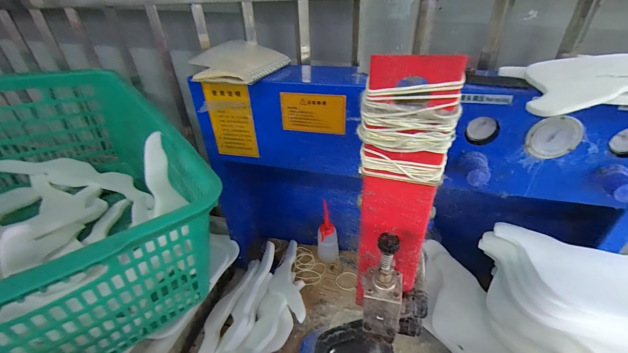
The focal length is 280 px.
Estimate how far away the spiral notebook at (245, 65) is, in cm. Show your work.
Opposite edges: (192, 58), (289, 64)
Real span ≈ 16.0 cm
Span in pixels = √((289 − 192)² + (64 − 58)²) = 97 px
Depth = focal length × real span / span in pixels = 280 × 16.0 / 97 = 46.2 cm
